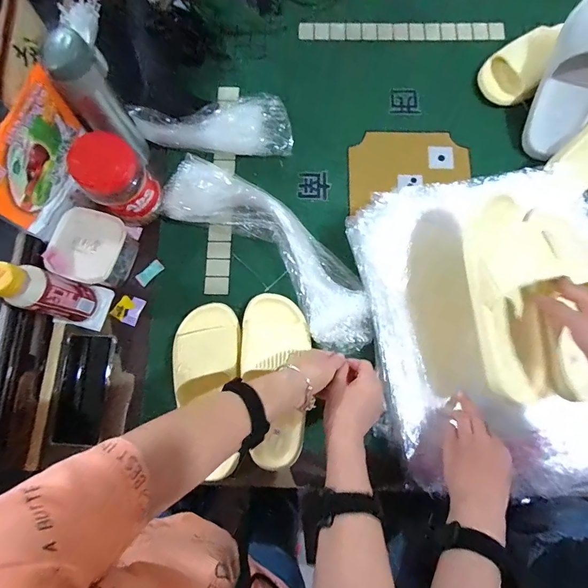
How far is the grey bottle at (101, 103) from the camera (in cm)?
56.7
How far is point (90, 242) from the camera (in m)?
0.56
